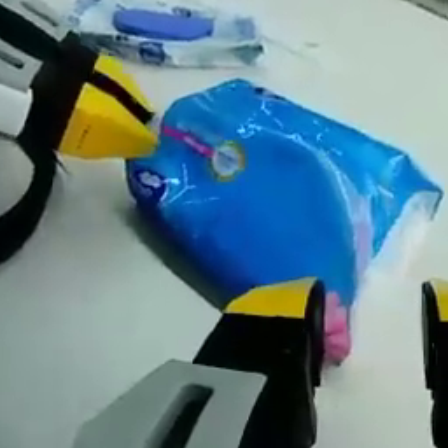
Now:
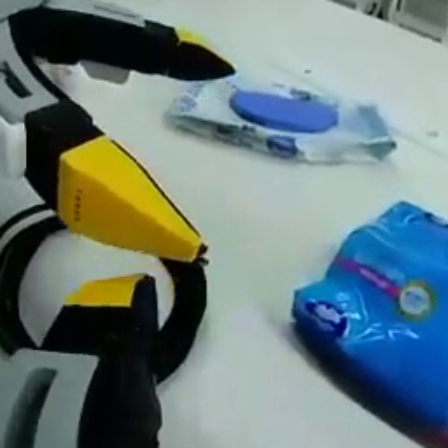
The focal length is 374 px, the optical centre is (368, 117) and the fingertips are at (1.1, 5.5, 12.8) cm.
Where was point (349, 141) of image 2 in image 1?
[218, 47]
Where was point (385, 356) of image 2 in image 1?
[195, 218]
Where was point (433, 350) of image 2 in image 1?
[239, 212]
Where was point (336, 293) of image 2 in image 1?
[160, 159]
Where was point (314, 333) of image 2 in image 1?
[141, 202]
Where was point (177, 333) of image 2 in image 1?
[27, 206]
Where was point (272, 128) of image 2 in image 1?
[145, 37]
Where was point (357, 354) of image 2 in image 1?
[172, 218]
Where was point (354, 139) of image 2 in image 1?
[223, 45]
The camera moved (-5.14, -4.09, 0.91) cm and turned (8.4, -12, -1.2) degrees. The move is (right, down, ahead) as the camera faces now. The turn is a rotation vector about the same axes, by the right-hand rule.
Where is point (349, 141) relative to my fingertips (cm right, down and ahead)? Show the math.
Same point in image 1: (218, 47)
Lens distortion: too large to triangulate
Depth by eye: about 34.7 cm
Right of the camera = (x - centre x) * depth / focal length = (349 - 368) * 34.7 / 374 = -1.8 cm
Down from the camera = (y - centre y) * depth / focal length = (141 - 117) * 34.7 / 374 = 2.2 cm
From the fingertips = (right, down, depth) - fingertips = (-1.8, 2.2, 34.7) - (1.1, 5.5, 12.8) = (-2.9, -3.3, 21.9) cm
Between the fingers? no
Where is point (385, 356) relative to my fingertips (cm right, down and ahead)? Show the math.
Same point in image 1: (195, 218)
Lens distortion: too large to triangulate
Depth by eye: about 13.9 cm
Right of the camera: about 0.8 cm
Down from the camera: about 10.4 cm
From the fingertips = (right, down, depth) - fingertips = (0.8, 10.4, 13.9) - (1.1, 5.5, 12.8) = (-0.3, 4.9, 1.1) cm
Between the fingers? no
